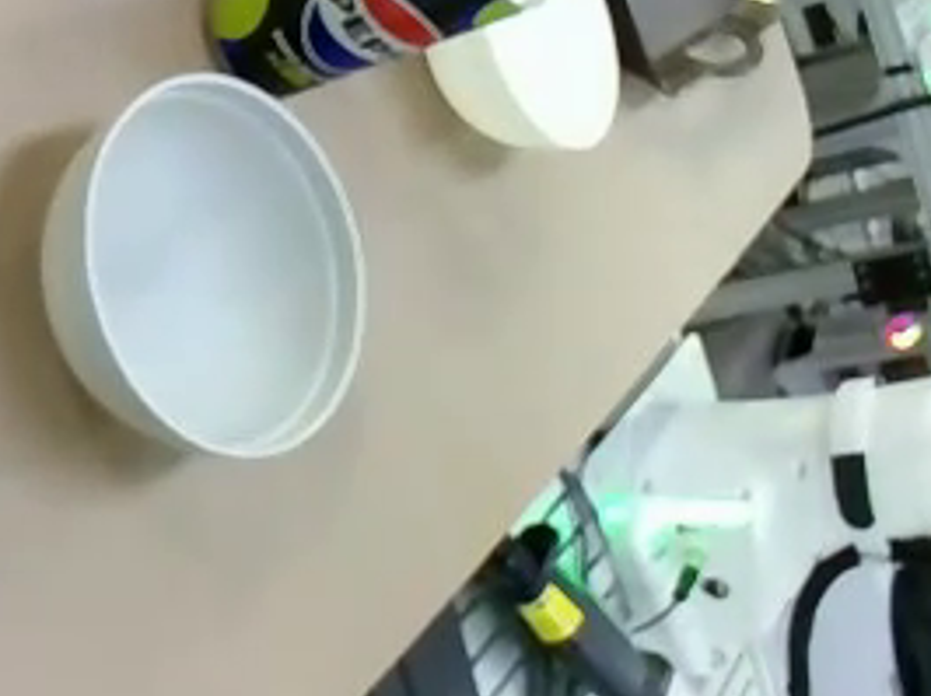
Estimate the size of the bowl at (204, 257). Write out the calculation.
Physical size ≈ 12.0 cm
Opposite edges: (203, 75), (203, 449)
Size in pixels = 449 - 75 = 374 px
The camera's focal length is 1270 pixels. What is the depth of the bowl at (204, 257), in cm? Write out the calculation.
Distance from the camera = focal length * physical size / size in pixels = 1270 * 12.0 / 374 = 40.7 cm
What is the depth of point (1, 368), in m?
0.38
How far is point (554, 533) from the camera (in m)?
0.83
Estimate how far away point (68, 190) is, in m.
0.37
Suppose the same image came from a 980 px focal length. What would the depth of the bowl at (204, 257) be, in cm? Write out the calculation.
Distance from the camera = focal length * physical size / size in pixels = 980 * 12.0 / 374 = 31.4 cm
